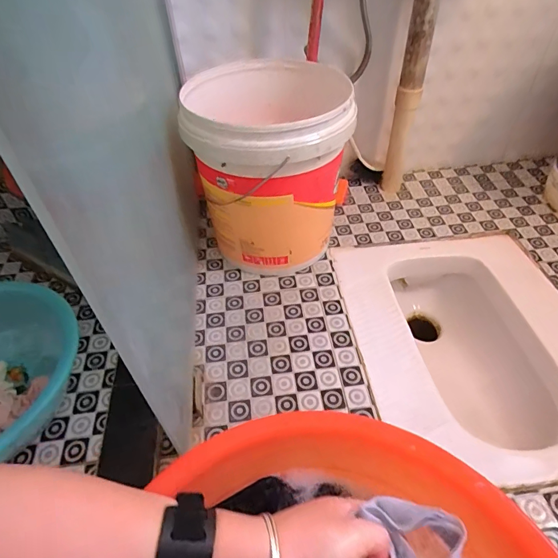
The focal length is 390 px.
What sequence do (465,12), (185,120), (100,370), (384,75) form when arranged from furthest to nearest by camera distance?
(384,75), (465,12), (100,370), (185,120)

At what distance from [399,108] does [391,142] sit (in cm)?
8.3

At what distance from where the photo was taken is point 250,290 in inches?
30.45

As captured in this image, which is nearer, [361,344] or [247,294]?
[361,344]

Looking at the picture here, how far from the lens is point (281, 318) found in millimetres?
725

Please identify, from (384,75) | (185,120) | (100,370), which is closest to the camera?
(185,120)

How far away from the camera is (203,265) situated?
824 mm

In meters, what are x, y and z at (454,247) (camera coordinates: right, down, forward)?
(0.373, -0.067, 0.825)

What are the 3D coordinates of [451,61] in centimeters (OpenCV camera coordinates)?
(34.5, -43.6, 78.0)

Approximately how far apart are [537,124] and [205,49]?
790 mm

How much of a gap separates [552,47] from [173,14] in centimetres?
75.9

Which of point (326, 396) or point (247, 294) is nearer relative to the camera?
point (326, 396)

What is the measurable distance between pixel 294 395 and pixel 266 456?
6.81 inches

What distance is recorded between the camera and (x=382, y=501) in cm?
30.9

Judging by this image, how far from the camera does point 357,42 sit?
73.8cm

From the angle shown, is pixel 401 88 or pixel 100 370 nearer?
pixel 100 370

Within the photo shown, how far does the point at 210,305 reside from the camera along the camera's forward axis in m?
0.751

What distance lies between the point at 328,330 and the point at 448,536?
434mm

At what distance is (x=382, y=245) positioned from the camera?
2.785ft

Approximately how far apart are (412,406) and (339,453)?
0.206 m

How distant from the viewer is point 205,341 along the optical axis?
69.6cm

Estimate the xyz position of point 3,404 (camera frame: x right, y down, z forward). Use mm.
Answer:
(-371, 169, 523)

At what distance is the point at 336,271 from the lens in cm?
80.4
